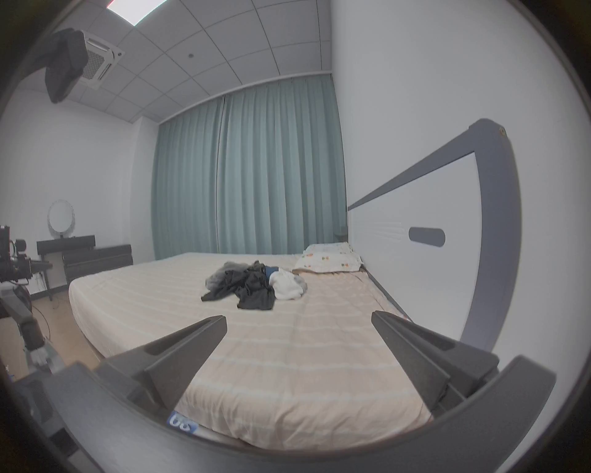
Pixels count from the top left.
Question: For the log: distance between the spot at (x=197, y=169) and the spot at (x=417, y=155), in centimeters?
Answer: 262.4

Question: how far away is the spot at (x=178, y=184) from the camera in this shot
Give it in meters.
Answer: 2.160

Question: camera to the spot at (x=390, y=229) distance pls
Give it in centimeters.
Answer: 54.7

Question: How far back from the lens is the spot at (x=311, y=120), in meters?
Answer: 1.771

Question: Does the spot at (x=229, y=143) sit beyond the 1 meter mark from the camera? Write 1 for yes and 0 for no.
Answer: 1

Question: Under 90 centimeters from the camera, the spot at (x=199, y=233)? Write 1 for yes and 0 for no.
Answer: 0

